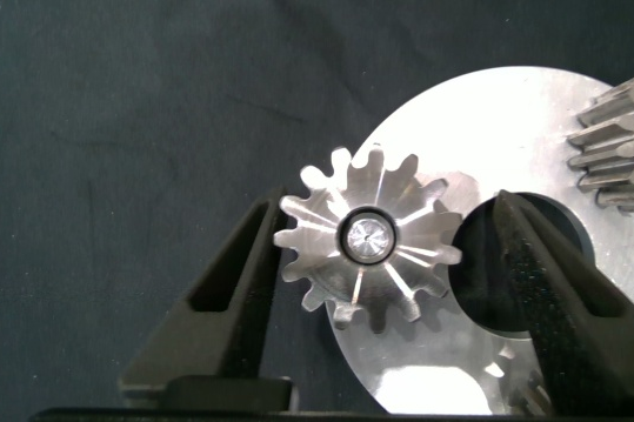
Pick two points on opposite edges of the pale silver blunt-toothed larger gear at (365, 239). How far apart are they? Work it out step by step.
Actual size ≈ 4.3 cm
Opposite edges: (274, 239), (441, 239)
Size in the image = 441 − 274 = 167 px
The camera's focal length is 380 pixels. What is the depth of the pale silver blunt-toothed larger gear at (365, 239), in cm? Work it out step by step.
Distance from the camera = focal length × actual size ÷ size in the image = 380 × 4.3 ÷ 167 = 9.8 cm
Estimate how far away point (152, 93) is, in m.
0.143
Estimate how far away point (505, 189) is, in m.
0.123
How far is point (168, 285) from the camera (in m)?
0.142
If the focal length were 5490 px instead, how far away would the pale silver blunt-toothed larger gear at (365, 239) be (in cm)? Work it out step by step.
Distance from the camera = focal length × actual size ÷ size in the image = 5490 × 4.3 ÷ 167 = 141.4 cm
